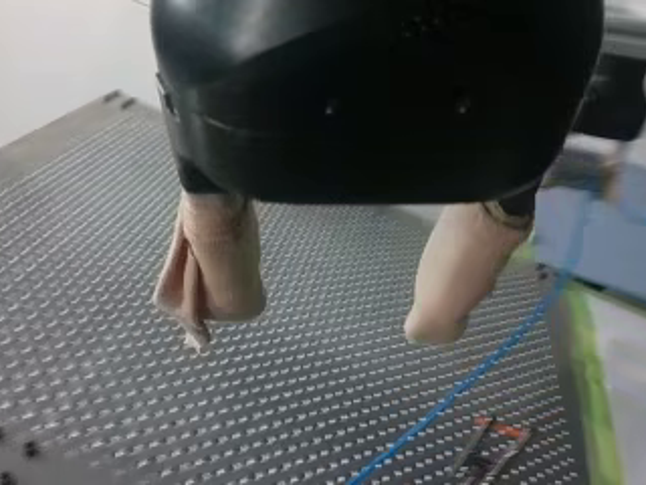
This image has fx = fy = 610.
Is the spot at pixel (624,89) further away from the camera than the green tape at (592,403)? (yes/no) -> No.
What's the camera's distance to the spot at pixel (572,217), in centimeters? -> 118.4
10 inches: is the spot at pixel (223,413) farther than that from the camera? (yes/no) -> Yes.
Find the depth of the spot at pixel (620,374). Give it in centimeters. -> 83.7
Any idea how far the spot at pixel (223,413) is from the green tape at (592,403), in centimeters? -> 47.0
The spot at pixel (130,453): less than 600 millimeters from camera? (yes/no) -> Yes.
